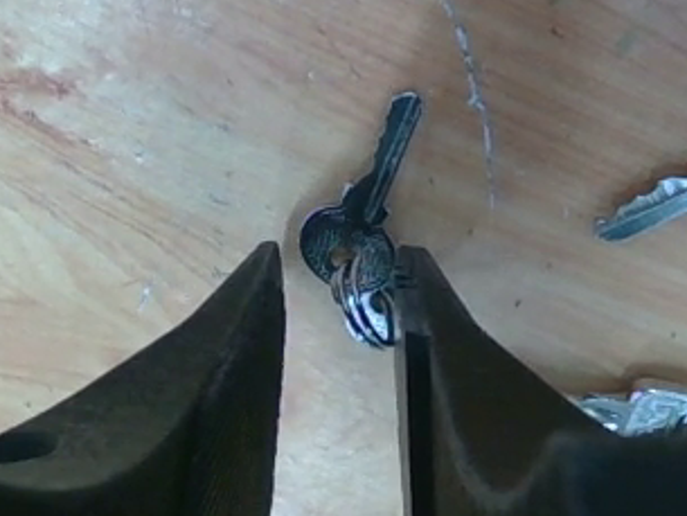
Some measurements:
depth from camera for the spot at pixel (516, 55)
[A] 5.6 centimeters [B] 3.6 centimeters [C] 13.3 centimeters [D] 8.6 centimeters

[C]

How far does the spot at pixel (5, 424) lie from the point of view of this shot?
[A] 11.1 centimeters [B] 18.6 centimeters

[B]

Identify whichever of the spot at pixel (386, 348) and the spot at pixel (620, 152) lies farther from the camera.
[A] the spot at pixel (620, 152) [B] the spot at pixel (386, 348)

[B]

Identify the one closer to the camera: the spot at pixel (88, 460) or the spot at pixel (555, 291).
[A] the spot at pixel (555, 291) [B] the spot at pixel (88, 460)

[B]

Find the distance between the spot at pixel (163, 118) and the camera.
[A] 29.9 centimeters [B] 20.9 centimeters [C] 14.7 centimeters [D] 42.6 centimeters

[C]

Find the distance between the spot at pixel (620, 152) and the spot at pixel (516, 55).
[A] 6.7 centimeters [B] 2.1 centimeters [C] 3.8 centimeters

[B]

